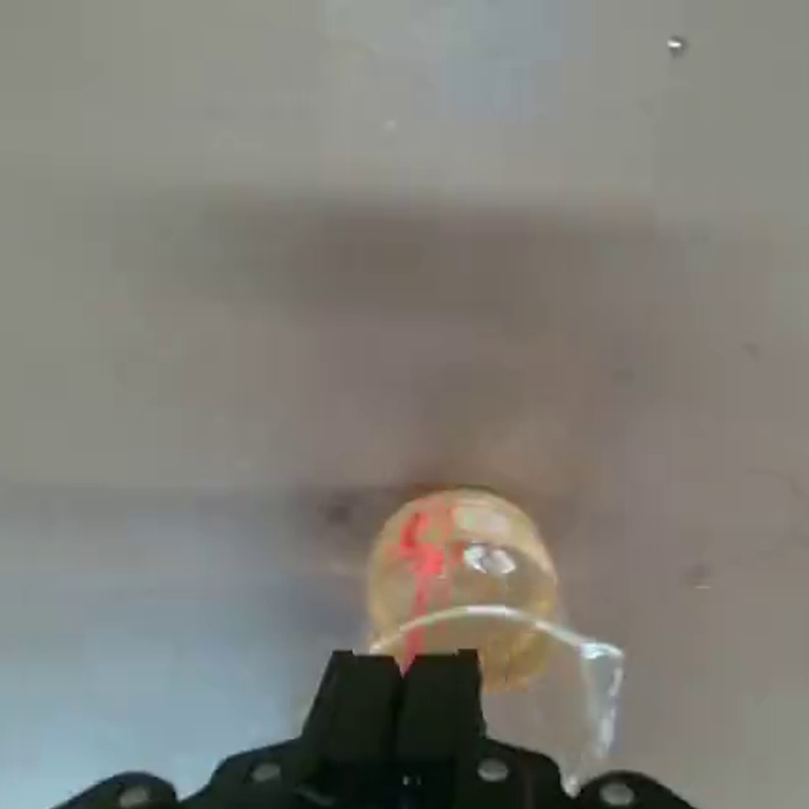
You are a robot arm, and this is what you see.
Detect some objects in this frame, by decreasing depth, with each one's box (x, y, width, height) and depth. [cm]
- small metal screw: [251, 762, 30, 21], 9.9 cm
- small metal screw: [477, 758, 32, 25], 9.8 cm
- small metal screw: [600, 781, 36, 26], 9.5 cm
- small metal screw: [117, 784, 36, 25], 9.2 cm

